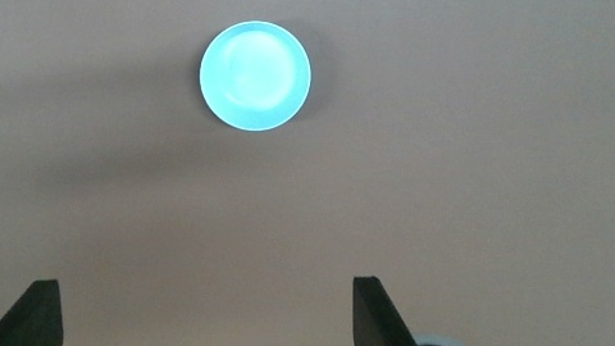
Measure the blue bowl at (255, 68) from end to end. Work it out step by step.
Actual size ≈ 12.4 cm
Edges: (200, 75), (310, 75)
Apparent size = 310 − 200 = 110 px
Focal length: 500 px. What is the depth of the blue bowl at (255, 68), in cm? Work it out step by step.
Distance = focal length × actual size / apparent size = 500 × 12.4 / 110 = 56.4 cm
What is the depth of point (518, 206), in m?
0.604
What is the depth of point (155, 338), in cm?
66.0
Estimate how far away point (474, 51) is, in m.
0.567
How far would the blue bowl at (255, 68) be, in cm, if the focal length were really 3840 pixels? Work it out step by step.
Distance = focal length × actual size / apparent size = 3840 × 12.4 / 110 = 432.9 cm
